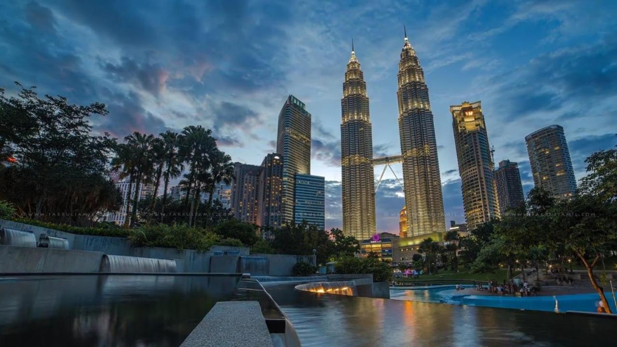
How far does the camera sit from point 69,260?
38.5ft

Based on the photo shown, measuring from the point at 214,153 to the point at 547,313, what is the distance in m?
37.1

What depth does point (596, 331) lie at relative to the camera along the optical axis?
254 centimetres

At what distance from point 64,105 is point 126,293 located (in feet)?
95.5

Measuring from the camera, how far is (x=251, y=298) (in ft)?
16.3

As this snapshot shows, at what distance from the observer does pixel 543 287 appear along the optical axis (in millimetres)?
34281

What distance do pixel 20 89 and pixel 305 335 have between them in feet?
104

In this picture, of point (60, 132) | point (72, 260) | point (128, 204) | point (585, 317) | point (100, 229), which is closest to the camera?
point (585, 317)

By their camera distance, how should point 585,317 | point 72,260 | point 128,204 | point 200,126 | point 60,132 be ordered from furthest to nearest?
point 200,126
point 128,204
point 60,132
point 72,260
point 585,317

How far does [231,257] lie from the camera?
2330cm

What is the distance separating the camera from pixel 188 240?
2202 centimetres

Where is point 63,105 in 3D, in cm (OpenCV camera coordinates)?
(-2190, -609, 2573)

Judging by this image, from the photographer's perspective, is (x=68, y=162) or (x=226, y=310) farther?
(x=68, y=162)

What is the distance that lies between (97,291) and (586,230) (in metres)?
14.1

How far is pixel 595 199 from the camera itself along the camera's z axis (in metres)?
9.46

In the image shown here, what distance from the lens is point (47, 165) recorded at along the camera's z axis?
24734 millimetres

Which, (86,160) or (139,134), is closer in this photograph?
(86,160)

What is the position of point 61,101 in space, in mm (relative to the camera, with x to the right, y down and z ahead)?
(-21959, -6418, 25656)

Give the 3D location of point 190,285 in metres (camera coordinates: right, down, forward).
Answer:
(-3.32, 3.15, 8.09)

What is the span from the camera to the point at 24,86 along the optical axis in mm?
23156

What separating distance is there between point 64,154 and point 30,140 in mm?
2811

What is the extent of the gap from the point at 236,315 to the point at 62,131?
3158 cm

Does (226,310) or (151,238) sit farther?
(151,238)
